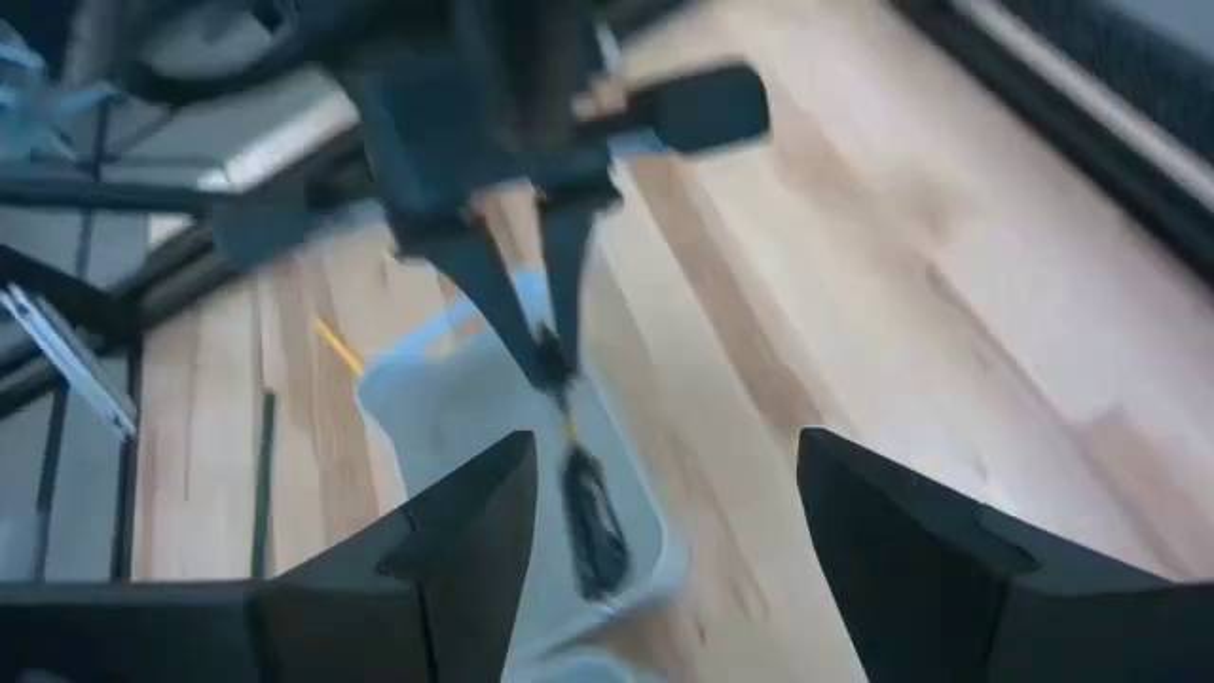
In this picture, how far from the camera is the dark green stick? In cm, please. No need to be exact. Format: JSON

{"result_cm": 47}

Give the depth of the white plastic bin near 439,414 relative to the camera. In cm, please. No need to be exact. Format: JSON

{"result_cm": 43}

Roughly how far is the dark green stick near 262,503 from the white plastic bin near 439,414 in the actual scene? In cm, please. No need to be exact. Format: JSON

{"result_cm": 17}

